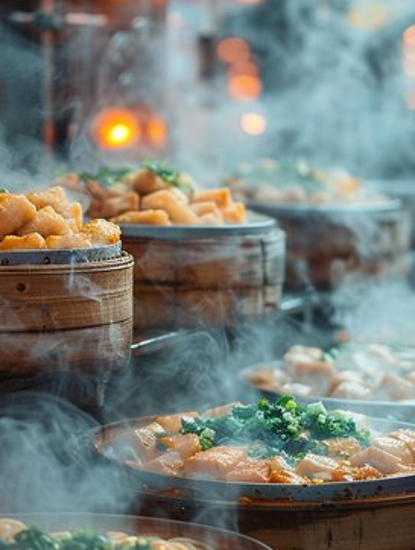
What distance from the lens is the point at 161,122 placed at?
1133cm

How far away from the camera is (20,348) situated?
12.8 feet

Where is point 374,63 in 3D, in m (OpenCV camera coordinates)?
(1.33, -1.69, 9.89)

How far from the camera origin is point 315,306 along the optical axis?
708cm

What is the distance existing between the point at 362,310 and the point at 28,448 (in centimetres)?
344

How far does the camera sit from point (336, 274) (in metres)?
6.88

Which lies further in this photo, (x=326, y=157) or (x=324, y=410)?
(x=326, y=157)

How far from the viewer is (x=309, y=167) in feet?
25.5

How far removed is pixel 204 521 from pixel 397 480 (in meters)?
0.64

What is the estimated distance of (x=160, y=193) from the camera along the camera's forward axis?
539 centimetres

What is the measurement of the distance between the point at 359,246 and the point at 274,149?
14.6 ft

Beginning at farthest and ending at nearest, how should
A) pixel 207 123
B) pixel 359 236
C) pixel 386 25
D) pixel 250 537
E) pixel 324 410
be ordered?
pixel 207 123
pixel 386 25
pixel 359 236
pixel 324 410
pixel 250 537

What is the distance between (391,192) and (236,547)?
6.11 meters

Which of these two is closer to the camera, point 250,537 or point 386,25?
point 250,537

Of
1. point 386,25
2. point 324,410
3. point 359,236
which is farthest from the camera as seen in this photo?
point 386,25

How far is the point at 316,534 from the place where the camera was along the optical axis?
391cm

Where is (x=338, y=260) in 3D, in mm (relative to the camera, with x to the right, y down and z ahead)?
(719, -79, 6848)

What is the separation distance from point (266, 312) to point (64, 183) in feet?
3.48

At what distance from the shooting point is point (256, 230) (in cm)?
532

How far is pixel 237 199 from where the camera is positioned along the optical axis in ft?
22.6

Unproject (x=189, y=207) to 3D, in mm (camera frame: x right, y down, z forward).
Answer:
(-79, -294, 5407)

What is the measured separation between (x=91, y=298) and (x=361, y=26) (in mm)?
12457

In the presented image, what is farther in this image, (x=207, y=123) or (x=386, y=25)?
(x=207, y=123)
